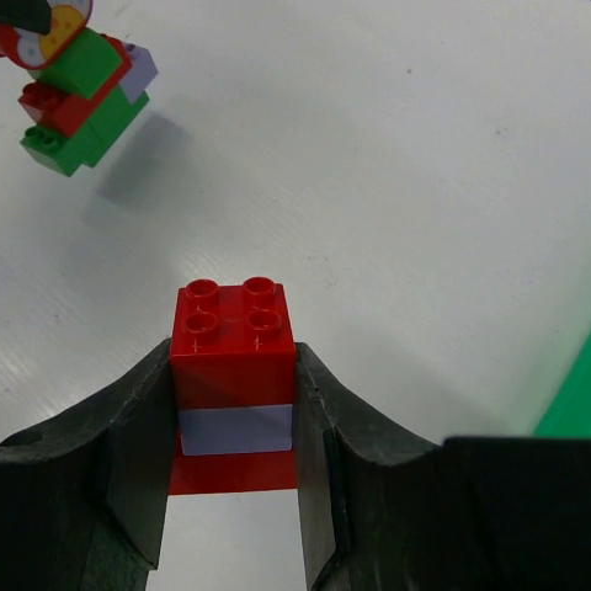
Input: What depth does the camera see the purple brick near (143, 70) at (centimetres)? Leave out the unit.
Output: 29.6
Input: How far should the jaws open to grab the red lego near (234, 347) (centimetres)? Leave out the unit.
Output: 3.2
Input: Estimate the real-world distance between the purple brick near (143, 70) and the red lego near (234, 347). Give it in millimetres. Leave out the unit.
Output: 237
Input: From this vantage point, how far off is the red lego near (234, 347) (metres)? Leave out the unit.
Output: 0.125
